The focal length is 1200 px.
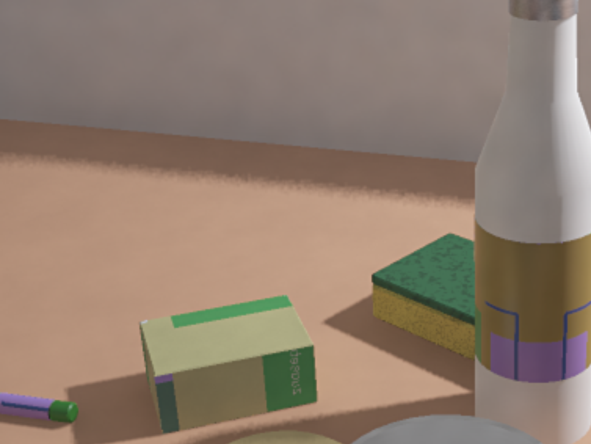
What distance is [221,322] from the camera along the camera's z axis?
0.650m

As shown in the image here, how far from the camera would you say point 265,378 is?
0.624 meters

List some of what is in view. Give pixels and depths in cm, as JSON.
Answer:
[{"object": "bottle", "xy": [538, 225], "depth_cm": 53.3}]

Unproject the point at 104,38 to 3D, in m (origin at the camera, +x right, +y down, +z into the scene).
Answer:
(-0.156, -0.150, 0.999)

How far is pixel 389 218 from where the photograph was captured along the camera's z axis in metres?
0.838

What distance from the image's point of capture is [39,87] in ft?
3.426

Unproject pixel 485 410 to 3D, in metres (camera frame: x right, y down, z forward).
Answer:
(0.095, 0.095, 0.595)

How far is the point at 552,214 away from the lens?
0.530 m

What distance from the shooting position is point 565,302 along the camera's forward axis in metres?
0.551

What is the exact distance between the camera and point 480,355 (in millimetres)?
586

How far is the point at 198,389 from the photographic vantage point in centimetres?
61.6
